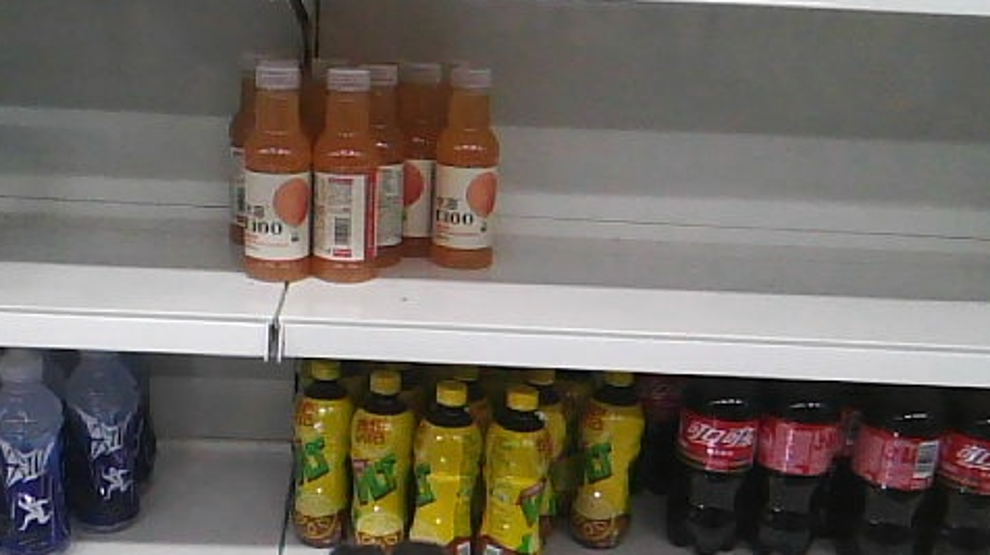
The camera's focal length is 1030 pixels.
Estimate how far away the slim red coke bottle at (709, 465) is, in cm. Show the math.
Real span ≈ 7.3 cm
Opposite edges: (676, 461), (748, 471)
Span in pixels = √((748 − 676)² + (471 − 461)²) = 73 px
Depth = focal length × real span / span in pixels = 1030 × 7.3 / 73 = 103.0 cm
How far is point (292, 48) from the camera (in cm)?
114.5
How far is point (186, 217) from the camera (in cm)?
119.7
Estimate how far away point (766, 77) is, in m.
1.14
